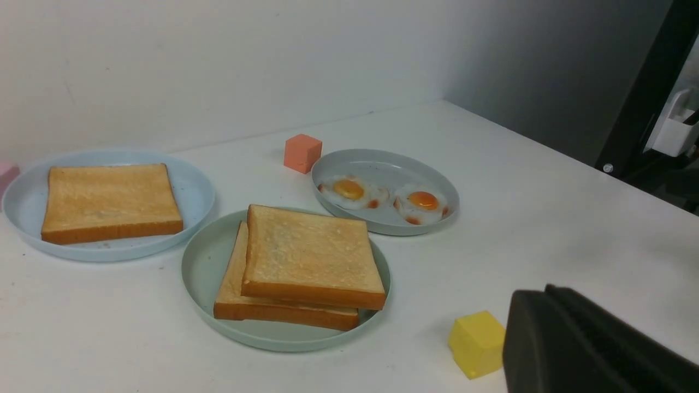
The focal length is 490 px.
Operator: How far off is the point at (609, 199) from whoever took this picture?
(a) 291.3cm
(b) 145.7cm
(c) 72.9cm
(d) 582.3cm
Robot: (c)
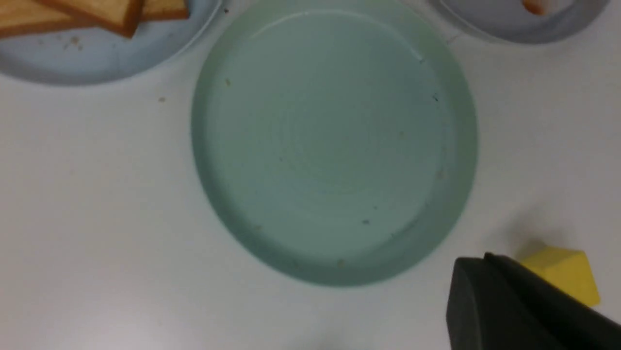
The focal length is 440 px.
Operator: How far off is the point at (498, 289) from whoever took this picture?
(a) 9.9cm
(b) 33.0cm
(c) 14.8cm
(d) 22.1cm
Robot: (a)
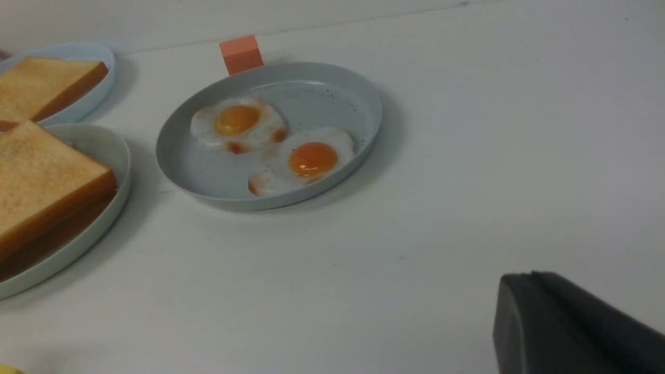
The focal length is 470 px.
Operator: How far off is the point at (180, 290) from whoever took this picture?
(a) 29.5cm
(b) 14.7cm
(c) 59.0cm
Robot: (a)
